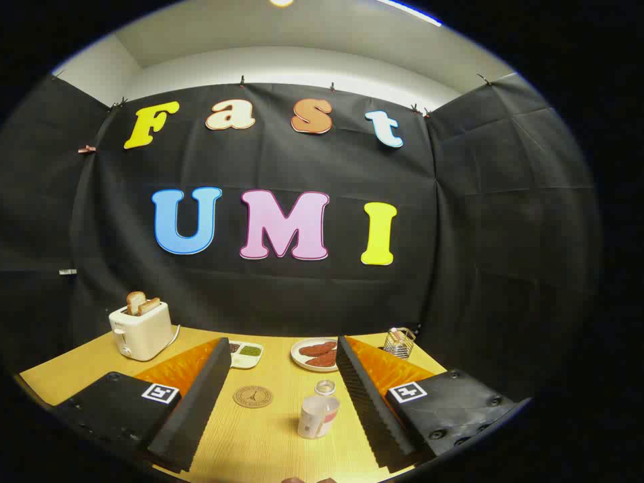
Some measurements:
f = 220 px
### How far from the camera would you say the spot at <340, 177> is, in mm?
approx. 915 millimeters

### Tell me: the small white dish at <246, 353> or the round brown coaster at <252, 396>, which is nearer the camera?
the round brown coaster

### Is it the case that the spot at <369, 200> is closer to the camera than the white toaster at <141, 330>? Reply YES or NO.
NO

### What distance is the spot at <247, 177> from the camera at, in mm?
approx. 826 millimeters

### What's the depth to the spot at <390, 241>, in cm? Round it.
approx. 95 centimeters

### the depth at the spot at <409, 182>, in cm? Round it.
approx. 100 centimeters

